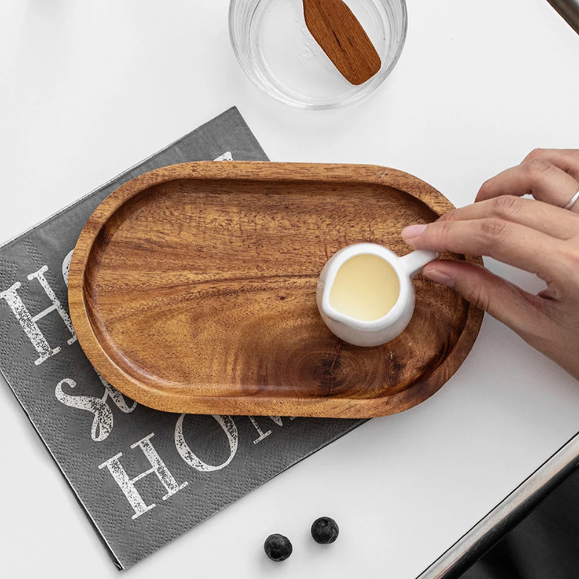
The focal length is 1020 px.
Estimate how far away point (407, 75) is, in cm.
52.6
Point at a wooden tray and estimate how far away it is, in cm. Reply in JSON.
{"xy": [253, 292], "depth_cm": 50.5}
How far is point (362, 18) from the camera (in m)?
0.53
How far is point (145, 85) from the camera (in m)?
0.53
